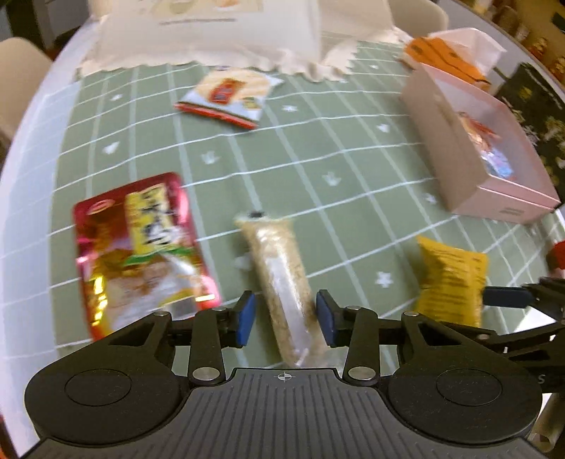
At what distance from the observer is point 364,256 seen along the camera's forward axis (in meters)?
0.200

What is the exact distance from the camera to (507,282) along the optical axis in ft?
0.689

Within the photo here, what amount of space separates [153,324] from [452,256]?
0.203 metres

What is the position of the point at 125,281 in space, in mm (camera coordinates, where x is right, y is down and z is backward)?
(-106, 33, -153)

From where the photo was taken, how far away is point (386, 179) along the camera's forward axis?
238 millimetres

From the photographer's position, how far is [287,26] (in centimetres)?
27.5

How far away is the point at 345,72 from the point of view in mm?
308

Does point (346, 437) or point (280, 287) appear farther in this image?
point (280, 287)

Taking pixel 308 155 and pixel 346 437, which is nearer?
pixel 346 437

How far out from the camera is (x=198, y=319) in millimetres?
89

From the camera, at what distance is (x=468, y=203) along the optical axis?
0.699 ft

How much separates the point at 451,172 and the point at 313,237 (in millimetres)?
165

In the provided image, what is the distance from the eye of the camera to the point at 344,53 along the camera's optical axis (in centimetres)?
34.4

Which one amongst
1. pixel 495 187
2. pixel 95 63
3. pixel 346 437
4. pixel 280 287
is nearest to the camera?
pixel 346 437

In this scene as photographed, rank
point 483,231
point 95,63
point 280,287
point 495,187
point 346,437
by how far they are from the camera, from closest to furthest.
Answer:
point 346,437 < point 280,287 < point 495,187 < point 483,231 < point 95,63

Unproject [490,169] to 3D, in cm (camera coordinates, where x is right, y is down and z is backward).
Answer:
(27.8, -8.6, -27.0)

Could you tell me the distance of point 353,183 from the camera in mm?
230

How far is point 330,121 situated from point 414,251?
15.8 cm

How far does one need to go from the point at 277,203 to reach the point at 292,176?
3.2 cm

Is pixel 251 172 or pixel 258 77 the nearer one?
pixel 251 172

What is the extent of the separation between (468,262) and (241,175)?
0.201m

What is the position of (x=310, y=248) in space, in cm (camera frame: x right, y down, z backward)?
(2.0, 1.1, -19.7)

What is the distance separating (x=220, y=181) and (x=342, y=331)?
158mm
